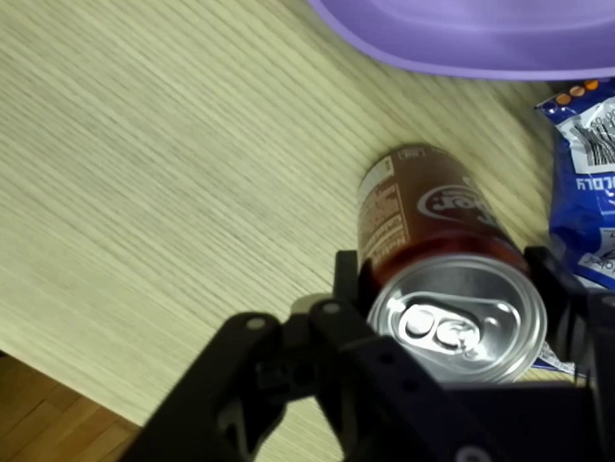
Input: How much distance separates the camera from the spot at column 579, row 202?
Output: The spot at column 579, row 202 sits about 20.3 centimeters away.
Input: Distance of the purple tray @ column 520, row 67 from the lens?
Output: It's roughly 17.6 centimeters from the lens.
Input: Could you check which is nearer to the camera, the spot at column 390, row 225 or the spot at column 311, row 119?
Output: The spot at column 390, row 225 is closer.
Input: Depth to the spot at column 100, row 277, please.
Output: That's 26.8 centimeters.
Input: how about the spot at column 47, row 400, is it farther than 110 centimeters from the camera
Output: yes
Input: How far away from the viewer does the spot at column 20, row 306 sit?
Output: The camera is 28.0 centimeters from the spot at column 20, row 306.
Input: Could you estimate how far the spot at column 15, row 425 is from the camera?
Output: Roughly 139.5 centimeters from the viewpoint.
Input: Length of the straight line joining the purple tray @ column 520, row 67 and the spot at column 100, row 277?
Output: Somewhere around 22.9 centimeters.
